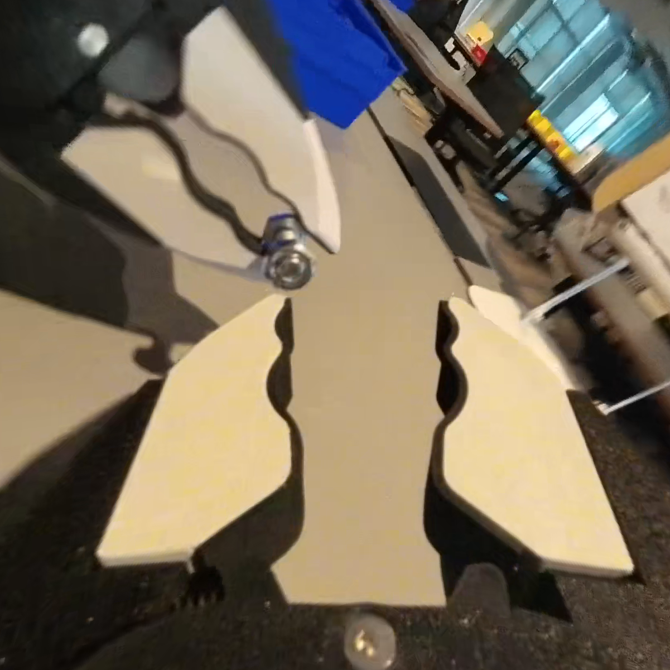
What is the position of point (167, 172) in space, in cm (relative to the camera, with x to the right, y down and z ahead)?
(-5.5, -5.5, 15.5)

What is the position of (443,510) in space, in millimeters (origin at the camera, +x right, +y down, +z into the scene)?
(18, 28, 71)

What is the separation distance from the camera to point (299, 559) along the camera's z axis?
205 mm

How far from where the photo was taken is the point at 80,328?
206 mm

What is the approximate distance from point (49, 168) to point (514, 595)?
0.169m

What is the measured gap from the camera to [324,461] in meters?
0.245

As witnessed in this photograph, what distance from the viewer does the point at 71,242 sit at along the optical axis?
9.04 inches

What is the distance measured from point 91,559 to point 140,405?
29 mm

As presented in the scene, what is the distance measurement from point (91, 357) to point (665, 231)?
22.08 inches

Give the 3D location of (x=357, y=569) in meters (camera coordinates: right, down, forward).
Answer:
(0.012, 0.114, 0.220)

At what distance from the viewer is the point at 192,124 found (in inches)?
14.17

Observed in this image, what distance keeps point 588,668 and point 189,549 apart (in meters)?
0.050

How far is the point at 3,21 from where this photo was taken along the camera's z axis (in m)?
0.123

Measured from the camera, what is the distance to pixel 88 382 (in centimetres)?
19.4

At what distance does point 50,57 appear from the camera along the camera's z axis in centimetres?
12.9

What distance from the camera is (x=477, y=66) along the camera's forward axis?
4.605 m
